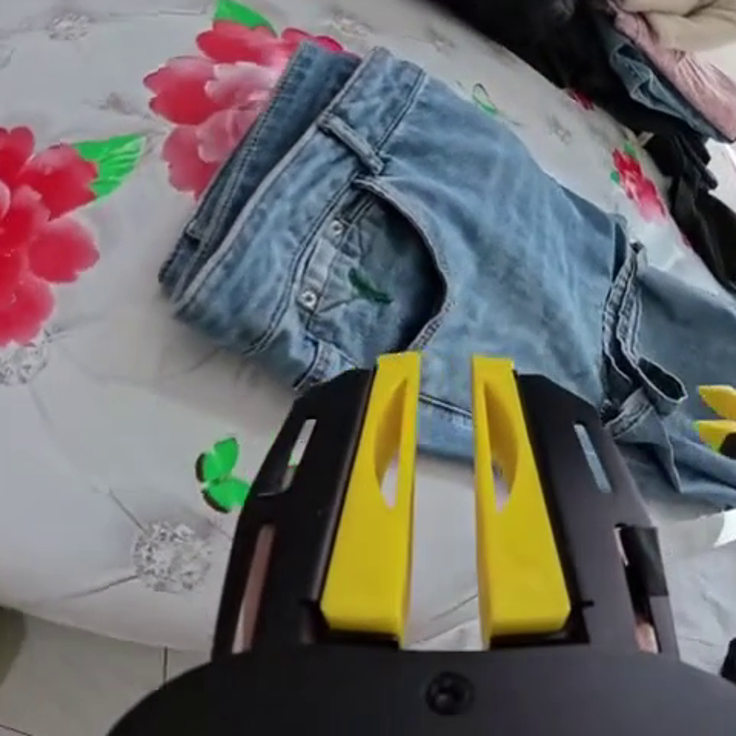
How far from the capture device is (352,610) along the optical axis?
0.208ft

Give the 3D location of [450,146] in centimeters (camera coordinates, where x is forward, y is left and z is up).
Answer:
(26.7, -5.2, 15.1)

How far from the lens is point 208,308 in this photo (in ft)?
0.612

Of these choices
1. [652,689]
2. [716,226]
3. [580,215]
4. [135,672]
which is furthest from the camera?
[716,226]

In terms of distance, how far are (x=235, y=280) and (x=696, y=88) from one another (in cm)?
75.9

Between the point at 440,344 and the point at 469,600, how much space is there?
15.8cm

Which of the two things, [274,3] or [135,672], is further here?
[274,3]

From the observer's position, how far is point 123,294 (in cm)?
20.4

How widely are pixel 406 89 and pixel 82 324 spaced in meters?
0.231

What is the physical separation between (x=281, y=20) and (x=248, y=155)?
18.8 cm

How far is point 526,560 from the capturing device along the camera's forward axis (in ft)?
0.216

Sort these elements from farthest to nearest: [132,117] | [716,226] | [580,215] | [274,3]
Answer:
1. [716,226]
2. [580,215]
3. [274,3]
4. [132,117]

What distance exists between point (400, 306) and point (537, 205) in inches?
6.32

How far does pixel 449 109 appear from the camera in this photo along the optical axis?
0.264 m

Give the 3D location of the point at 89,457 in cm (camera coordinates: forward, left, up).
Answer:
(17.7, 12.9, -4.0)

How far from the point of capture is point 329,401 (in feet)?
0.340

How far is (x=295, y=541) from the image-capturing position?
0.075 m

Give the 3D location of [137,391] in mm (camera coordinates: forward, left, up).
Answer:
(195, 111, -11)

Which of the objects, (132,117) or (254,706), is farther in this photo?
(132,117)

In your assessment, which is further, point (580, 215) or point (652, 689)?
point (580, 215)

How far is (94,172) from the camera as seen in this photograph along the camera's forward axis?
20.9cm

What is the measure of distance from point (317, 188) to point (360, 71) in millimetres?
87

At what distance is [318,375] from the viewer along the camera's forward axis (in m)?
0.217
